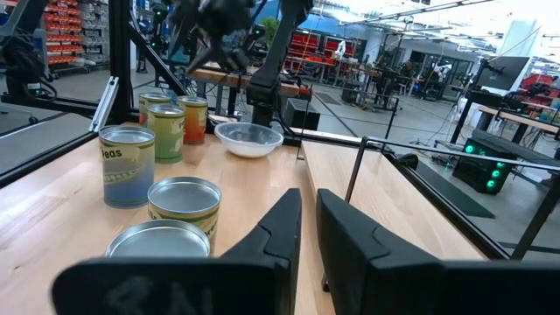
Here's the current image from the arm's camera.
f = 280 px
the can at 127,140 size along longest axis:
11 cm
